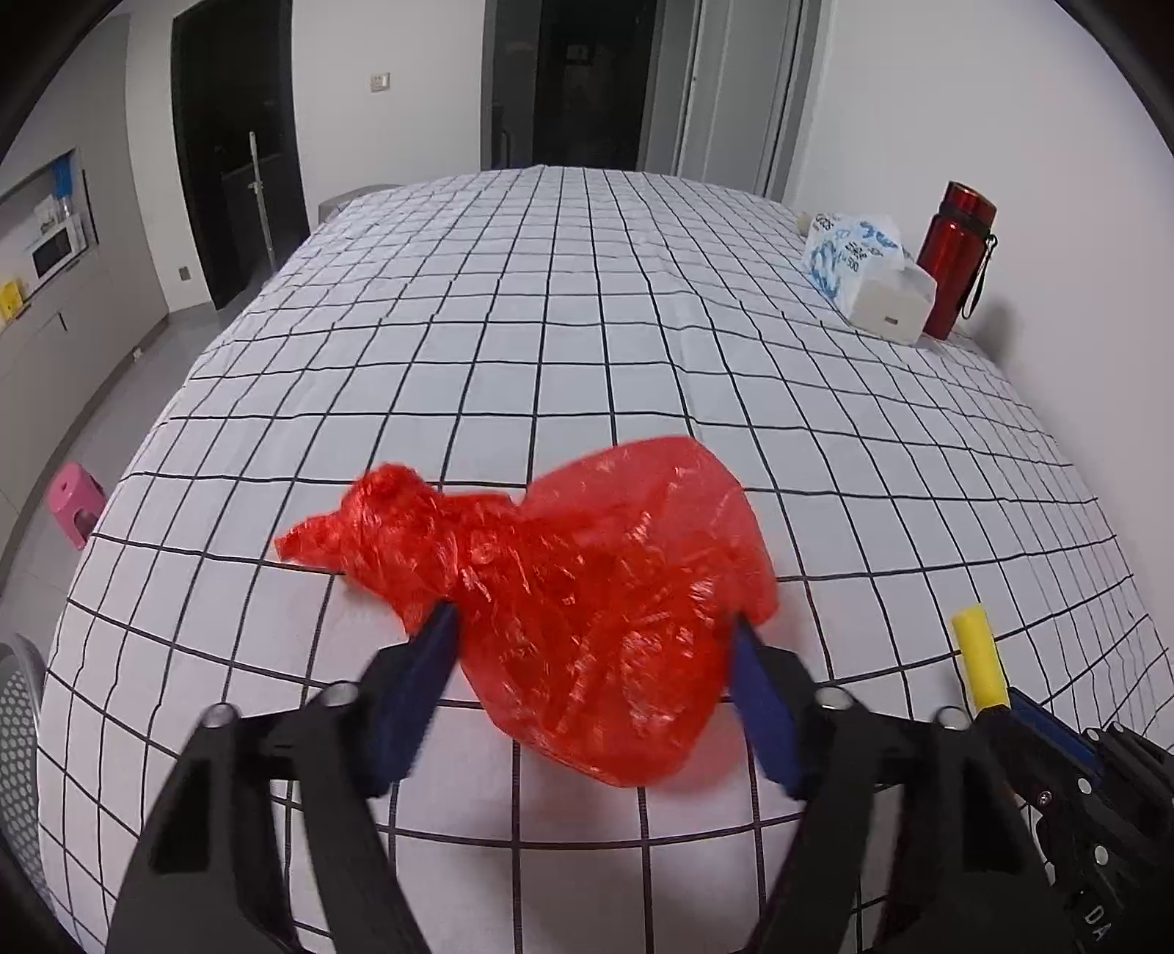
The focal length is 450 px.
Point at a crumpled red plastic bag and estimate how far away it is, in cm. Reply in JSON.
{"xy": [588, 588], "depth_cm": 10.4}
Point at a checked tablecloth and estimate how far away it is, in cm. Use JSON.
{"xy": [588, 309], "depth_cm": 30.0}
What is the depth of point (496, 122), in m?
2.218
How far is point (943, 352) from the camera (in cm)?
35.3
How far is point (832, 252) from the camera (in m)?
0.352
